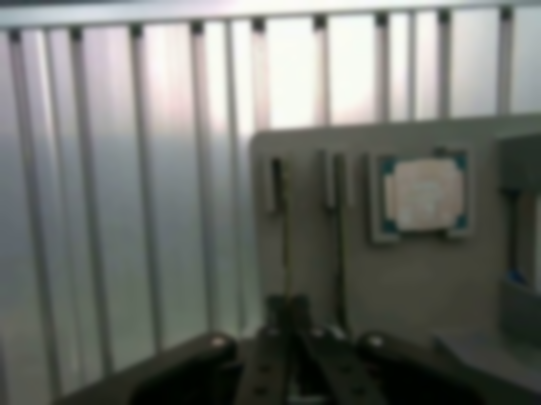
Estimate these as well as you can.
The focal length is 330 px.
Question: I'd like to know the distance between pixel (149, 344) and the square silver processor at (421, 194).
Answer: 8.3 inches.

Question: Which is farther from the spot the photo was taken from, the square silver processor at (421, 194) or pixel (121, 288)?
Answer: Pixel (121, 288).

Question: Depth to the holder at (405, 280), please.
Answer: 8.6 inches.

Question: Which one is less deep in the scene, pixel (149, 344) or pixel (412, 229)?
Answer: Pixel (412, 229).

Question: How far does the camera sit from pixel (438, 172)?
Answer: 7.8 inches.

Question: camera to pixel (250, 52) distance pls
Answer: 8.5 inches.

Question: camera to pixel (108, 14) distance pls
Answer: 8.4 inches.

